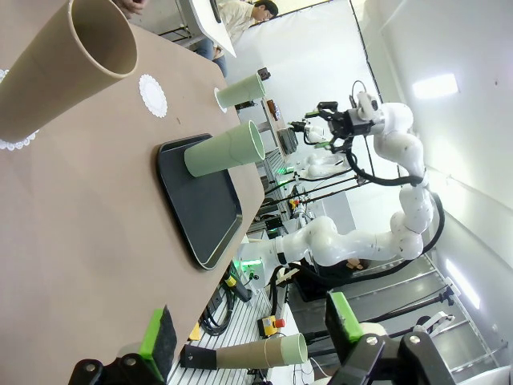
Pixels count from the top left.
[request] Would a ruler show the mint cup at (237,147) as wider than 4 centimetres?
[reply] yes
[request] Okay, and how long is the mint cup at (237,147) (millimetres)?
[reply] 165
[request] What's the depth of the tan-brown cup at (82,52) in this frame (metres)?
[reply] 0.150
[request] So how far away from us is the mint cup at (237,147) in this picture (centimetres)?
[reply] 54.6
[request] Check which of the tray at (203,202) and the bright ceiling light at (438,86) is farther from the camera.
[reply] bright ceiling light
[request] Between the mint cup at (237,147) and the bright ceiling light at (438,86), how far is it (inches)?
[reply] 120.6
